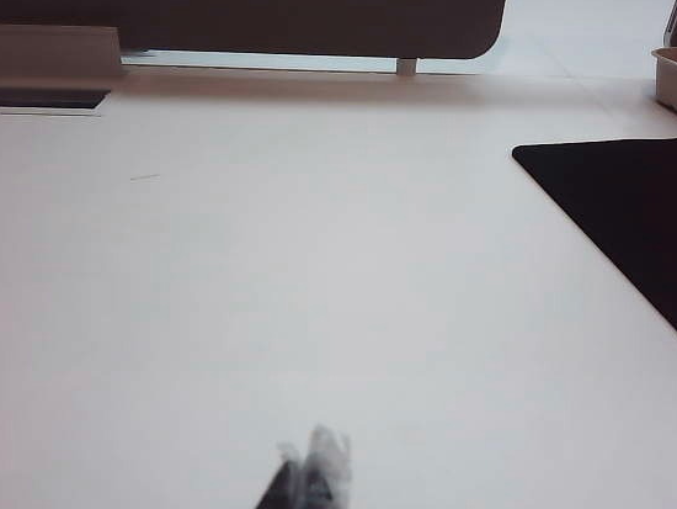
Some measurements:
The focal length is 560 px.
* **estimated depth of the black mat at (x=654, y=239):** 15.3 inches
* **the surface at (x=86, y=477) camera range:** 9.3 inches
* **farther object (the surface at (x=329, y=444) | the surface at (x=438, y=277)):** the surface at (x=438, y=277)
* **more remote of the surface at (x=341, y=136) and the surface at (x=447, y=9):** the surface at (x=447, y=9)
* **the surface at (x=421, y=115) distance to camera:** 22.7 inches
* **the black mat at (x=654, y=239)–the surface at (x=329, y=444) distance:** 11.0 inches
